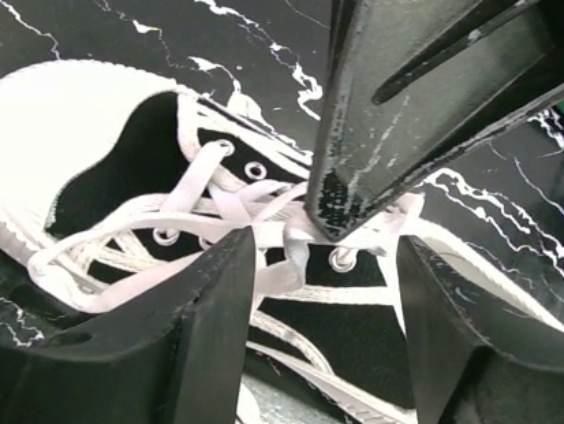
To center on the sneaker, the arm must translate left.
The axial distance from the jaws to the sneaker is 4.2 cm.
